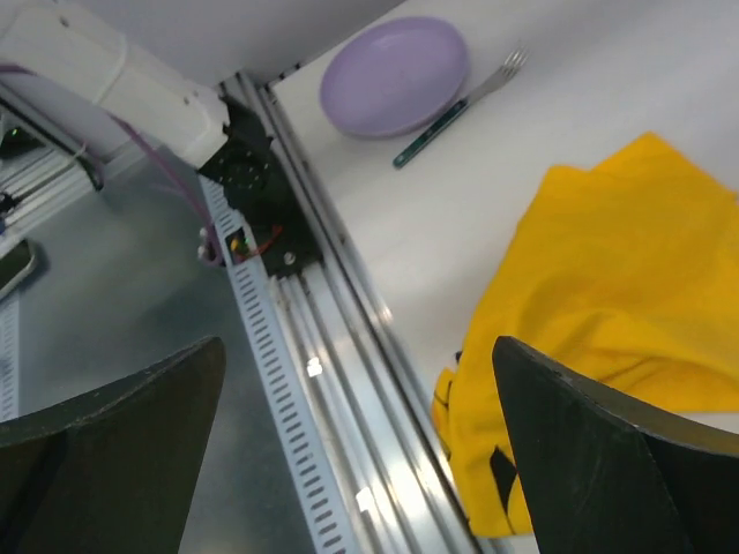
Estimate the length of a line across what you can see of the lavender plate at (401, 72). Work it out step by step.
Real size ≈ 20.0 cm
Edge pixels: (325, 112), (464, 43)
Size in pixels = √((464 - 325)² + (112 - 43)²) = 155 px
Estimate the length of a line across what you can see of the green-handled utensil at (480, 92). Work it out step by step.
Real size ≈ 21.1 cm
Edge pixels: (396, 166), (527, 52)
Size in pixels = √((527 - 396)² + (166 - 52)²) = 174 px
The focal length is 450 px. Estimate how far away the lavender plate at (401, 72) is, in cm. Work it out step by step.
Depth = focal length · real size / size in pixels = 450 · 20.0 / 155 = 58.1 cm
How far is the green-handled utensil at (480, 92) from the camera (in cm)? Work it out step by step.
Depth = focal length · real size / size in pixels = 450 · 21.1 / 174 = 54.6 cm
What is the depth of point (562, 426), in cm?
9.9
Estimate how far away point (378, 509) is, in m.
0.397
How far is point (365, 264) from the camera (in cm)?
50.0
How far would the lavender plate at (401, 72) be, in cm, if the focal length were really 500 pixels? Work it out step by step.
Depth = focal length · real size / size in pixels = 500 · 20.0 / 155 = 64.5 cm
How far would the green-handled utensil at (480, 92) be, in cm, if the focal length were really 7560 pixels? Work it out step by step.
Depth = focal length · real size / size in pixels = 7560 · 21.1 / 174 = 916.8 cm
